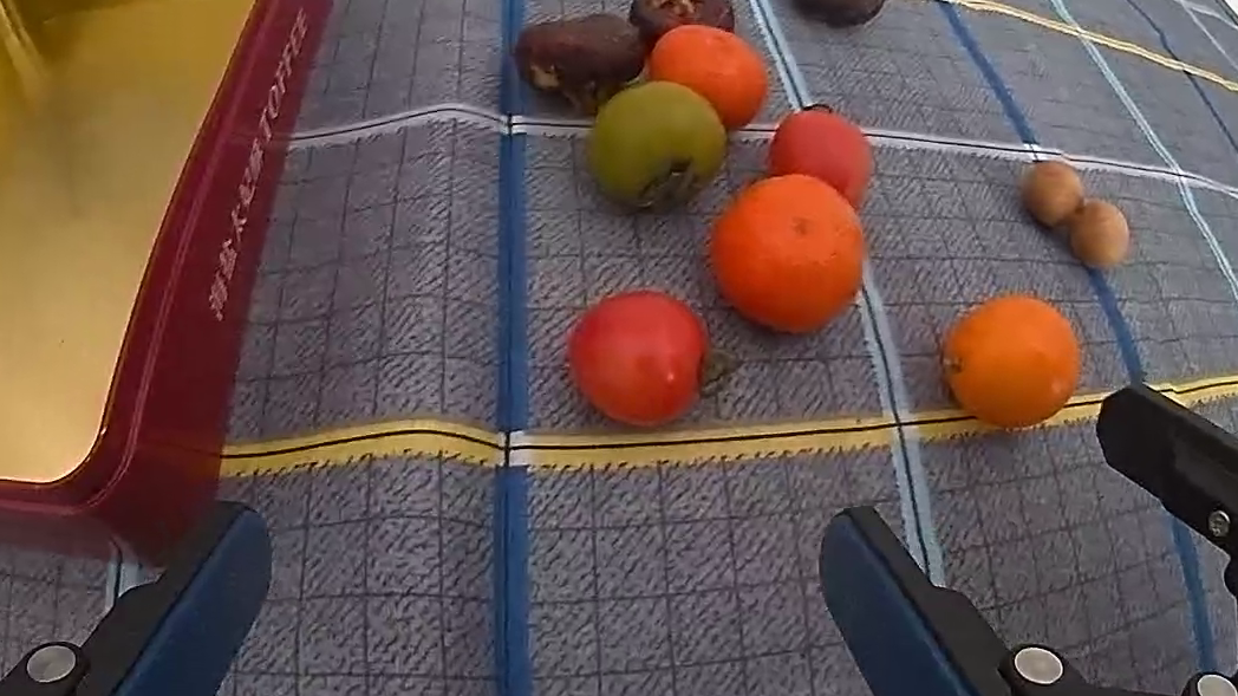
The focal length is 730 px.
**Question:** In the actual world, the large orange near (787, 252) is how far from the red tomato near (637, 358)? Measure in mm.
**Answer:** Roughly 46 mm.

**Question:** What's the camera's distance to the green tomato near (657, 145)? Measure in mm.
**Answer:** Somewhere near 187 mm.

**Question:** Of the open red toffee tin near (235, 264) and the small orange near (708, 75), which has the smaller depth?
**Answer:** The open red toffee tin, it seems.

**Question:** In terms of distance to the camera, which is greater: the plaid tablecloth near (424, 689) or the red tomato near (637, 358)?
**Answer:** The red tomato is further away.

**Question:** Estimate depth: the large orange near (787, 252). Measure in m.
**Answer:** 0.167 m or so.

